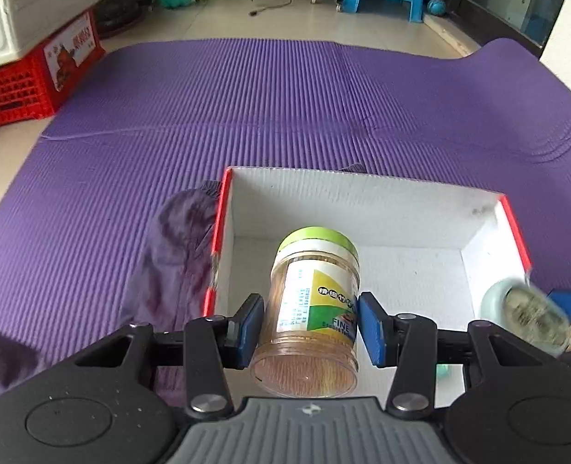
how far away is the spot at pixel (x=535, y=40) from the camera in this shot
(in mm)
715mm

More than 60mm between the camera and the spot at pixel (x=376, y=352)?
Yes

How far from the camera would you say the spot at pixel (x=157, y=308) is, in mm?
329mm

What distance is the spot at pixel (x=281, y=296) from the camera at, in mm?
132mm

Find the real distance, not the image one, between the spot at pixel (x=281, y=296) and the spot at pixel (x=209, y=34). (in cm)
95.0cm

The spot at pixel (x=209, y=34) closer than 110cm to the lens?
Yes

